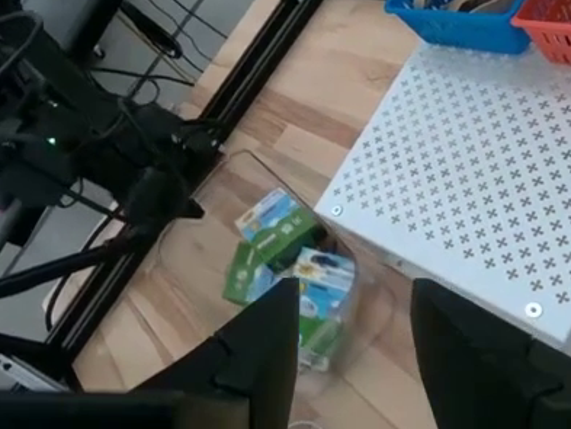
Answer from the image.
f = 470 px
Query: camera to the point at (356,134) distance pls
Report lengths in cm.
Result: Approximately 61 centimetres.
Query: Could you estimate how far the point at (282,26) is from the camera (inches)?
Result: Roughly 31 inches from the viewpoint.
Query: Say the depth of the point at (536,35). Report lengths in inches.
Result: Looks like 12 inches.
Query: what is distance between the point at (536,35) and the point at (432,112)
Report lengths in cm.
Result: Best guess: 10 centimetres.
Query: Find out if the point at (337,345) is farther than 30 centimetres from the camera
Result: Yes.
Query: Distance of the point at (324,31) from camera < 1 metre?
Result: Yes.
